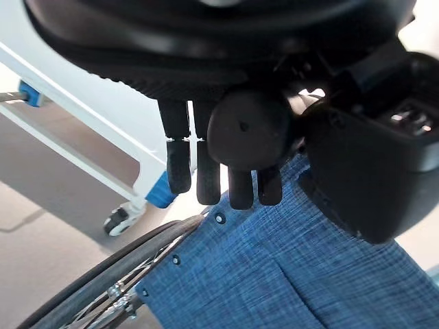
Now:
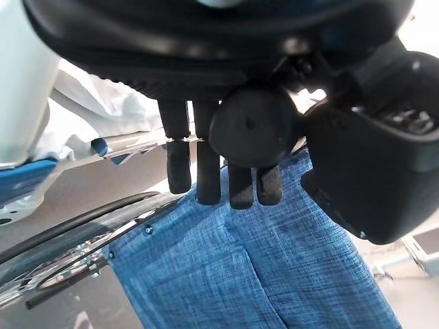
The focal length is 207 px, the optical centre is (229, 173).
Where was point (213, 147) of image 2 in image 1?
on the gripper
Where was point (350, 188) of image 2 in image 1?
on the gripper
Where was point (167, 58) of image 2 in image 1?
on the gripper
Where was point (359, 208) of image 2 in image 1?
on the gripper
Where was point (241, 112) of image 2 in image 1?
on the gripper
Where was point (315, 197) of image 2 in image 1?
on the gripper
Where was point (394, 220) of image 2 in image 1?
on the gripper
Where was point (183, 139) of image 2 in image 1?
on the gripper
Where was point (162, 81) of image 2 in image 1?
on the gripper
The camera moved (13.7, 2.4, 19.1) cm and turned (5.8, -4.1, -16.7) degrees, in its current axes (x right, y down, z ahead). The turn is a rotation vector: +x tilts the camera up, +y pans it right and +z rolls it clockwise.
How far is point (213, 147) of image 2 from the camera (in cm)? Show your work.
Match in image 1: it moves with the camera, so can't triangulate
Depth: about 8.1 cm
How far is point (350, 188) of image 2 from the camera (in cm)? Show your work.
Match in image 1: it moves with the camera, so can't triangulate
Depth: about 7.0 cm
